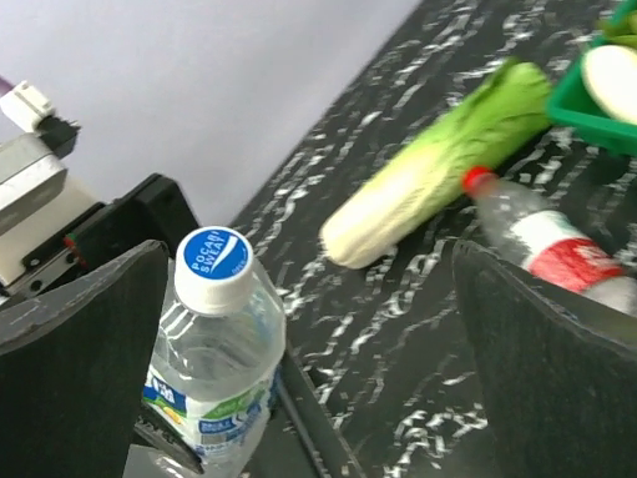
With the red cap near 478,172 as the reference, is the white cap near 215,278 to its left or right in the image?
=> Left.
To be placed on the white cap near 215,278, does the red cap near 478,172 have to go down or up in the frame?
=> Down.
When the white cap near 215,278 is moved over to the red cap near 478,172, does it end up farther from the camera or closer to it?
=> Farther.
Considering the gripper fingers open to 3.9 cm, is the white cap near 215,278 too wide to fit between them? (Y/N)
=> N.
